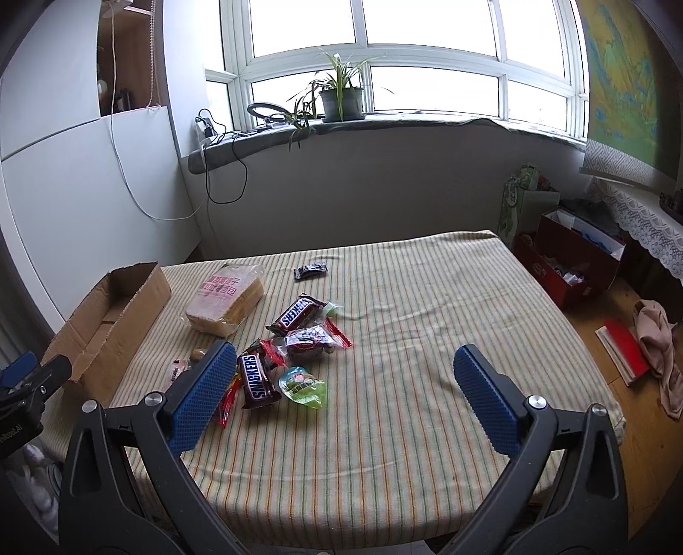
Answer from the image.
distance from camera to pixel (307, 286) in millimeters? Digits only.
385
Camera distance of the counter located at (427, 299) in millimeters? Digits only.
335
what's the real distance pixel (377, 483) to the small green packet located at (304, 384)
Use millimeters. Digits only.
114
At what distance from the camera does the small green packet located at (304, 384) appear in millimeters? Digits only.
228
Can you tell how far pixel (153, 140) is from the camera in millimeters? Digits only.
570
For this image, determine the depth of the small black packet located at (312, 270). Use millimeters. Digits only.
404
